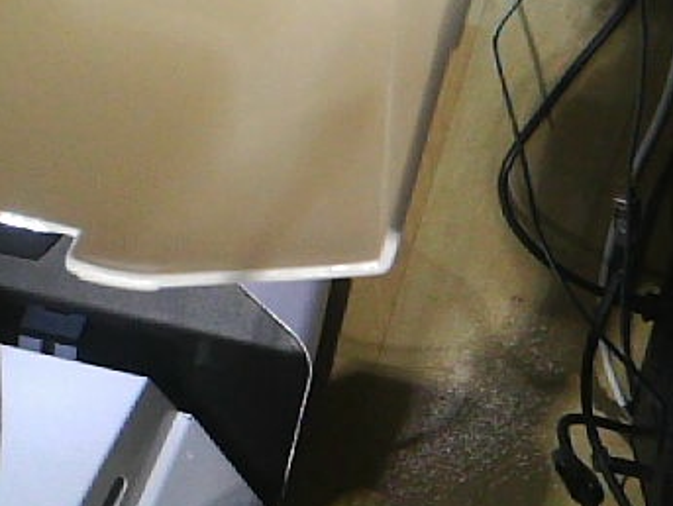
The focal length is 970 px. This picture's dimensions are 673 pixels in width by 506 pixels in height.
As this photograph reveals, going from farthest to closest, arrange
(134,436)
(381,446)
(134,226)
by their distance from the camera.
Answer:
(381,446), (134,436), (134,226)

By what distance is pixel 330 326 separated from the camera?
821mm

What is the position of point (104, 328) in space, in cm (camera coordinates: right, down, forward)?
(-15.4, 4.9, 65.3)

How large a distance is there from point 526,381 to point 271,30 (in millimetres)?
560

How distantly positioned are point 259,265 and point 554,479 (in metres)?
0.697

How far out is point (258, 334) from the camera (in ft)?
2.160

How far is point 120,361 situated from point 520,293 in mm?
314

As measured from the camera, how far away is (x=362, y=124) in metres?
0.255

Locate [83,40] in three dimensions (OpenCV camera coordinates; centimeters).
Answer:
(-8.2, -6.9, 30.9)

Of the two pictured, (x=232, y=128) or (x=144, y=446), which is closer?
(x=232, y=128)

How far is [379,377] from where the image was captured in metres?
0.844

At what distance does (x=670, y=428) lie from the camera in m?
0.691

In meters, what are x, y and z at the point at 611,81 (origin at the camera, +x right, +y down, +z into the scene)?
(0.193, -0.121, 0.675)

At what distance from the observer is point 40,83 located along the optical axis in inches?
11.89

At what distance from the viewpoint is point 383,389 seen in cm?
85.0

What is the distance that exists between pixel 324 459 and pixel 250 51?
64.2cm

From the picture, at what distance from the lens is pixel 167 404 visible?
2.145 feet

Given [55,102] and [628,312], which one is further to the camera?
[628,312]

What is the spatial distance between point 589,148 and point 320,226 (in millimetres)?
500

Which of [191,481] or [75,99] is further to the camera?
[191,481]

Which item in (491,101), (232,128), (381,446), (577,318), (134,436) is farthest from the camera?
(381,446)

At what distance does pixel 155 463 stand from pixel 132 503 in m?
0.029

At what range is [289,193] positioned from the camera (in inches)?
10.36
